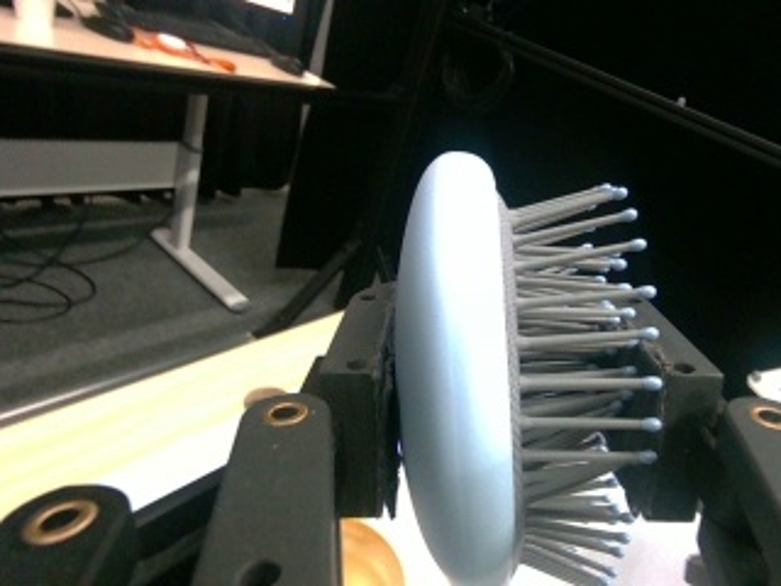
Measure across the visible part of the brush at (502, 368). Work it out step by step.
Real size ≈ 3.8 cm
Edge pixels: (396, 368), (633, 368)
Size in the image = 633 − 396 = 237 px
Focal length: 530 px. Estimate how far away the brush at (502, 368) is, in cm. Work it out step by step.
Distance from the camera = focal length × real size ÷ size in the image = 530 × 3.8 ÷ 237 = 8.5 cm
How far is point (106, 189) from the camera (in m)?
1.534
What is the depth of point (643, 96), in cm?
119.4
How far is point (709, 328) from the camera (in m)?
1.251
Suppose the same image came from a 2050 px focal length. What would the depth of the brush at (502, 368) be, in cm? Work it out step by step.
Distance from the camera = focal length × real size ÷ size in the image = 2050 × 3.8 ÷ 237 = 32.9 cm
